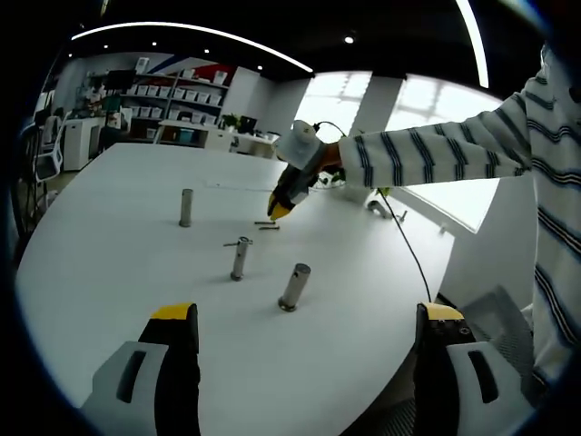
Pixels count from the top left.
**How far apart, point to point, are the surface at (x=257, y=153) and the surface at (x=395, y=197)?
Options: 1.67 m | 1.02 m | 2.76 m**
2.76 m

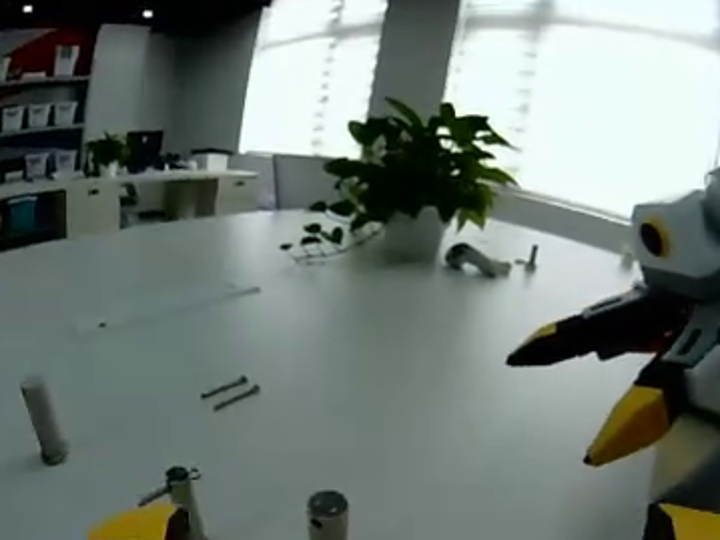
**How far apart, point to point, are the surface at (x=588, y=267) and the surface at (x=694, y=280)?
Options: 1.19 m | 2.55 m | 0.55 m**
1.19 m

